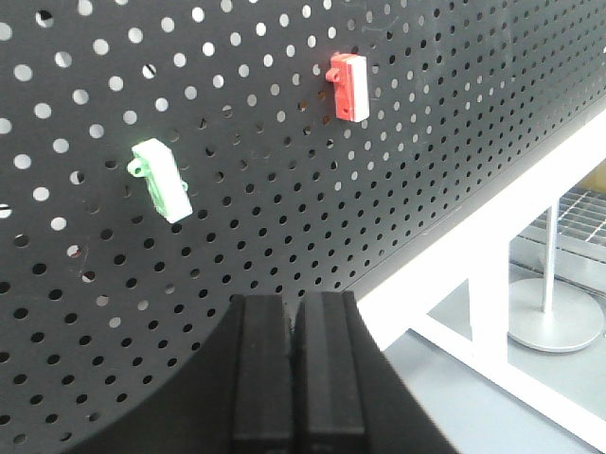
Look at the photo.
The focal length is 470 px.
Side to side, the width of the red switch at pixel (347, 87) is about 2.0 centimetres.
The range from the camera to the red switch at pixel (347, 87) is 27.5 centimetres.
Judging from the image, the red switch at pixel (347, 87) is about 3.9 centimetres long.
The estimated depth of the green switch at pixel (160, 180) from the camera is 21.7 centimetres.
